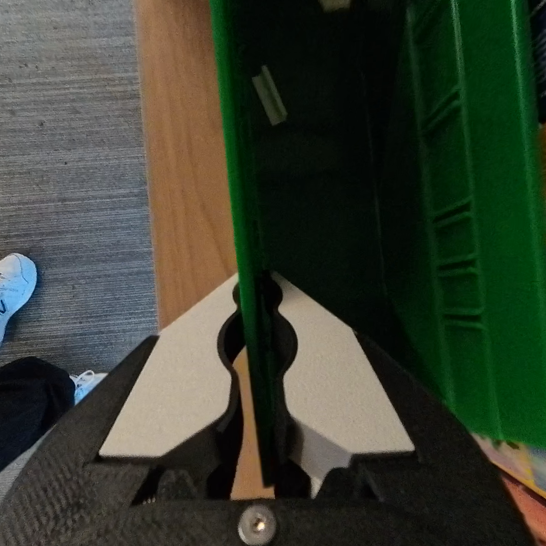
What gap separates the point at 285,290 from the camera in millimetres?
117

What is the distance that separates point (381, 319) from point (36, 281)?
91.0 cm

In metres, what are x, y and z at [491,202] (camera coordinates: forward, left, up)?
(0.134, -0.086, 0.027)

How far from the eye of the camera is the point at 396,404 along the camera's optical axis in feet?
0.238

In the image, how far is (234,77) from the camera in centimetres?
11.3

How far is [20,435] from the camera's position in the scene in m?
0.491

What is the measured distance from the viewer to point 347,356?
8.7cm

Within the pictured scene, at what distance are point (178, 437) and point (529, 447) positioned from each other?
0.455 feet

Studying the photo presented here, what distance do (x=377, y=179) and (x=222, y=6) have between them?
0.424ft

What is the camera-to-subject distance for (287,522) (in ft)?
0.155

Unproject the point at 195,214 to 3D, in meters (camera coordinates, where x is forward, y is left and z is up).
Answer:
(0.209, 0.050, 0.036)

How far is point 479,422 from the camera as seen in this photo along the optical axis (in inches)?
5.53

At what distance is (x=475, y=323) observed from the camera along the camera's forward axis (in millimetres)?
143

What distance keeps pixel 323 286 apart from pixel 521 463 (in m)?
0.123

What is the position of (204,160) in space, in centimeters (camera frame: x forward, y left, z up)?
(21.2, 4.4, 7.1)

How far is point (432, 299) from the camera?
6.60 inches

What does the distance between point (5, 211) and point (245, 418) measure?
3.219ft

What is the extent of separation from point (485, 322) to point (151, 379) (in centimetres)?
13.4
